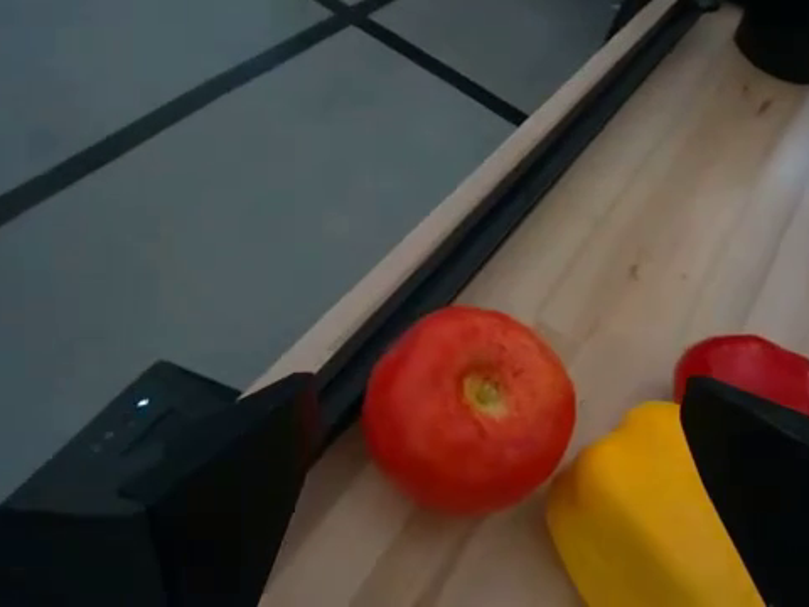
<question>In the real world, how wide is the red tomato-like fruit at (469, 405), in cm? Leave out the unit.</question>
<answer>6.4</answer>
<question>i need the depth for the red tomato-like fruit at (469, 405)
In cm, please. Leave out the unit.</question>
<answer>16.6</answer>
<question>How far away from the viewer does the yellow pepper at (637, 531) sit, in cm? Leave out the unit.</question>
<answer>16.1</answer>
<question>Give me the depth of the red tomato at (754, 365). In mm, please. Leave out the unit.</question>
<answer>211</answer>
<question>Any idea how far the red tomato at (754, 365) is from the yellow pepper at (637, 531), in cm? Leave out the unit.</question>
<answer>9.1</answer>
